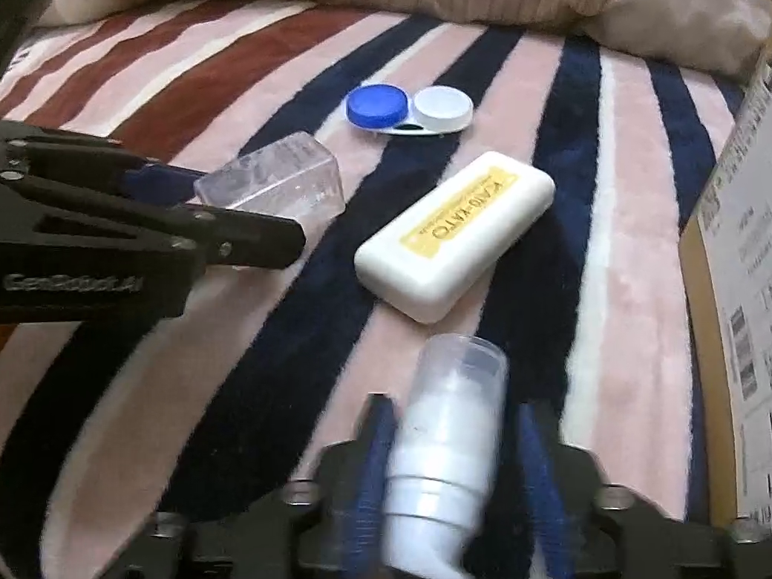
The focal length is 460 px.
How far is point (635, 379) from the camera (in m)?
0.136
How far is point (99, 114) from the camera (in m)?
0.224
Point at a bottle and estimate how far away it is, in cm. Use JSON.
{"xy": [441, 469], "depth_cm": 9.6}
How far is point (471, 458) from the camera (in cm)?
9.9
